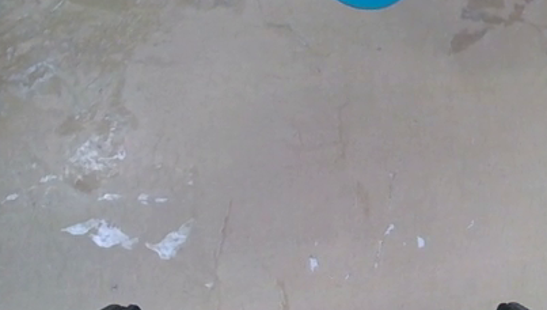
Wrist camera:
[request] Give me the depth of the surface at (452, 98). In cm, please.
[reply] 39.9 cm
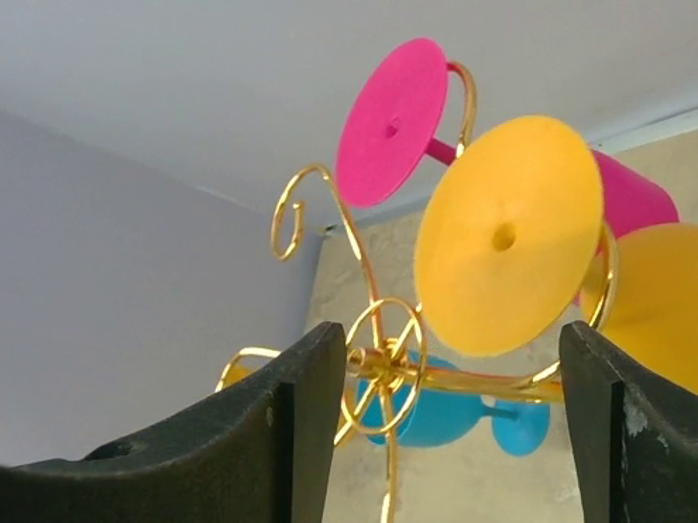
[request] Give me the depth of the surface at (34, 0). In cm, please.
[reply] 61.9 cm
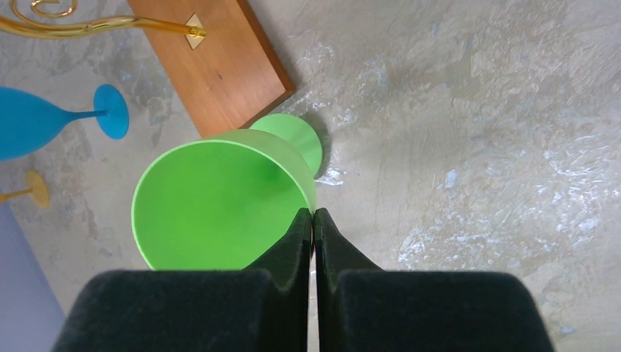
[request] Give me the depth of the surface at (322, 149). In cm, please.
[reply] 30.7 cm
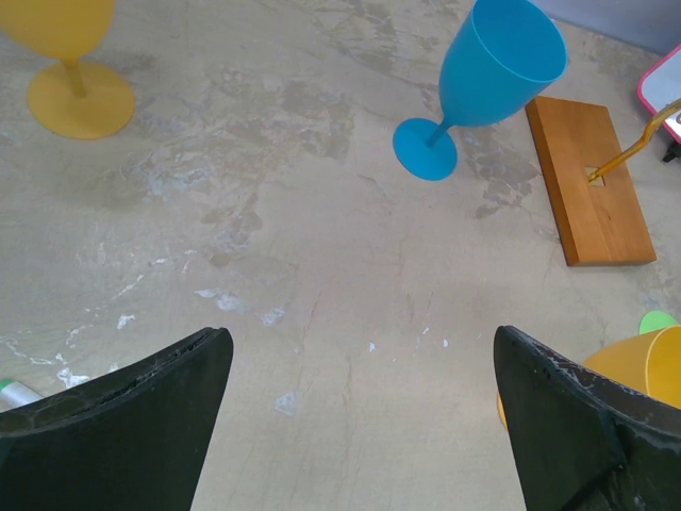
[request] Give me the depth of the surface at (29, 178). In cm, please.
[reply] 36.4 cm
